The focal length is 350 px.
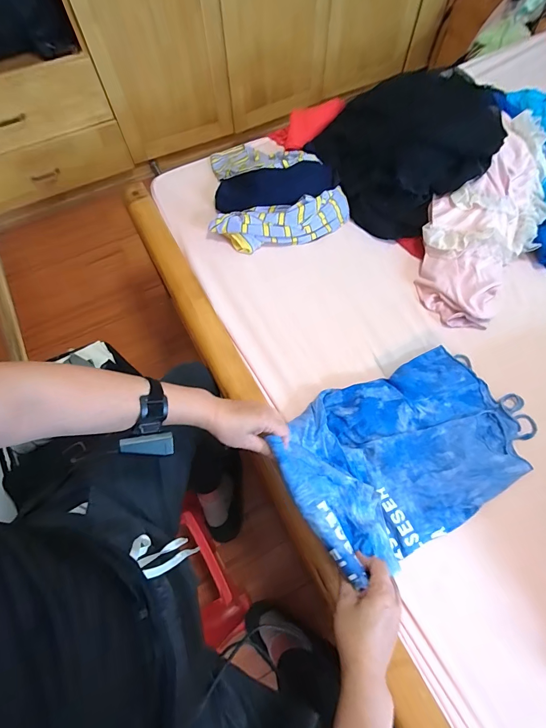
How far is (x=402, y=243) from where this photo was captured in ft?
2.873

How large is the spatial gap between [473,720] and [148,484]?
23.31 inches

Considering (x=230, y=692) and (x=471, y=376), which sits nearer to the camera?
(x=230, y=692)

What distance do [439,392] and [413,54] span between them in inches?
77.44

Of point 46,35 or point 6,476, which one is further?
point 46,35

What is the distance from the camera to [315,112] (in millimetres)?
1021

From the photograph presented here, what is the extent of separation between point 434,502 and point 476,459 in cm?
11.5

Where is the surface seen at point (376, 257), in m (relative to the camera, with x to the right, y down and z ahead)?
(0.260, -0.267, 0.873)

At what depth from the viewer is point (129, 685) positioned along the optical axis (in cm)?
30.0

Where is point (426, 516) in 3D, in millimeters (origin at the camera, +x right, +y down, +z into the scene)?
(259, 256, 587)

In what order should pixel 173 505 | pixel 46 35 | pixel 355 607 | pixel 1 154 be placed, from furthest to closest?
pixel 1 154 → pixel 46 35 → pixel 173 505 → pixel 355 607

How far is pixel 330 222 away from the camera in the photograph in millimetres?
889

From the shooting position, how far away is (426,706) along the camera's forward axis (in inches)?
19.29

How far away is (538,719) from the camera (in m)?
0.494

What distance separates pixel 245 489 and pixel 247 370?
563 mm

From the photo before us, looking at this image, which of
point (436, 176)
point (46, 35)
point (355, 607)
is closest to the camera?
point (355, 607)

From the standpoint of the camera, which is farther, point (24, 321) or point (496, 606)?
point (24, 321)

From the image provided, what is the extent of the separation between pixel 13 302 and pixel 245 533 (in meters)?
1.237

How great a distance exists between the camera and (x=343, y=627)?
430 mm

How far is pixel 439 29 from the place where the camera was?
170.5 centimetres

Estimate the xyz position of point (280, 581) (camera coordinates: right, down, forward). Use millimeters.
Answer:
(22, 611, 982)

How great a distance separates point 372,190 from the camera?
880 mm

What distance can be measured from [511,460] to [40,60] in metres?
1.720
